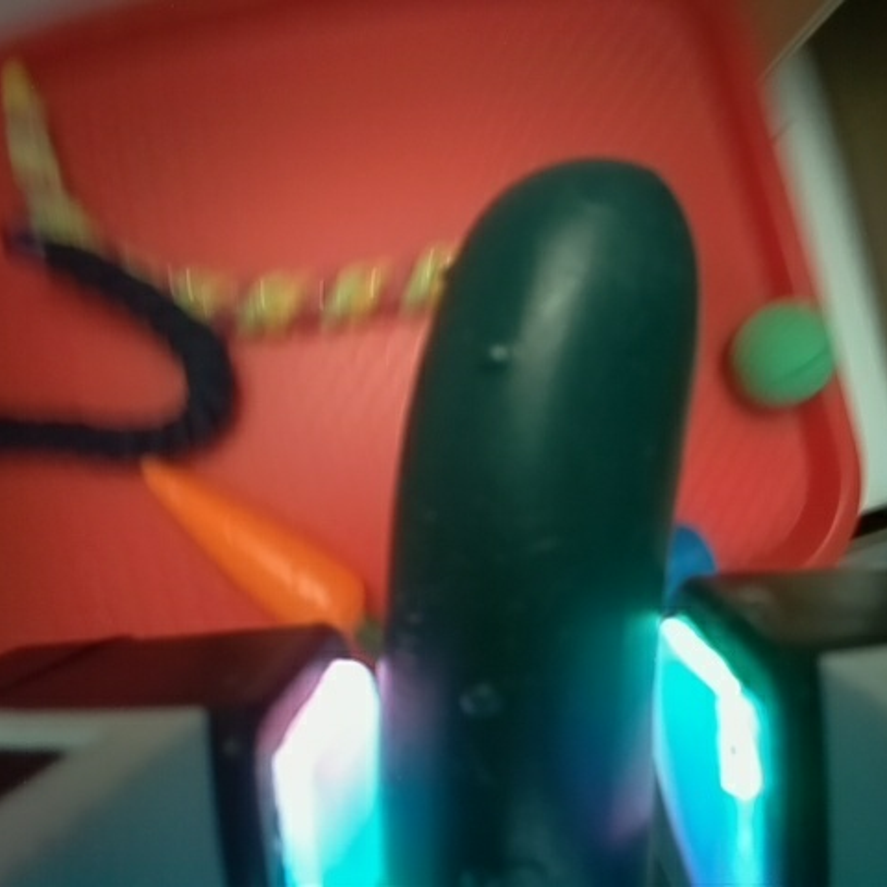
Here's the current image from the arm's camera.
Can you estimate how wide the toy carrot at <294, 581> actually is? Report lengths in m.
0.025 m.

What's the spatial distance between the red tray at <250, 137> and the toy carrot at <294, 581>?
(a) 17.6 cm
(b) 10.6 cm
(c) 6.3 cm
a

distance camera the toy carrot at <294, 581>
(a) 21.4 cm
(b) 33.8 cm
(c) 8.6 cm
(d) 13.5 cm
a

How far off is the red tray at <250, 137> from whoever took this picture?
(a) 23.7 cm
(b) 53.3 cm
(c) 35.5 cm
a

